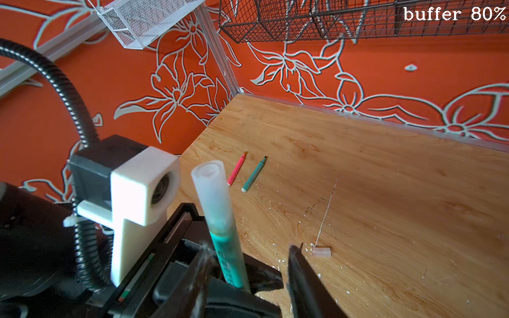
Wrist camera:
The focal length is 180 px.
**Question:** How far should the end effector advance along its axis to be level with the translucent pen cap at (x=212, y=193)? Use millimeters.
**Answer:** 8 mm

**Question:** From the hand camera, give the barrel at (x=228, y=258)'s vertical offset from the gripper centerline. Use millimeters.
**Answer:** down 11 mm

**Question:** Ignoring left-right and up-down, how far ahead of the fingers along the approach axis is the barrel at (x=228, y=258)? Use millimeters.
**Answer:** 6 mm

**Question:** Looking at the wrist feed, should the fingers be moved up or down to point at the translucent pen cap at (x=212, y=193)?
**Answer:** up

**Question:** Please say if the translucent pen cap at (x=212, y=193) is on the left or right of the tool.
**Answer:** left

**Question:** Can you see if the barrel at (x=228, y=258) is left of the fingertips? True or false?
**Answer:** true

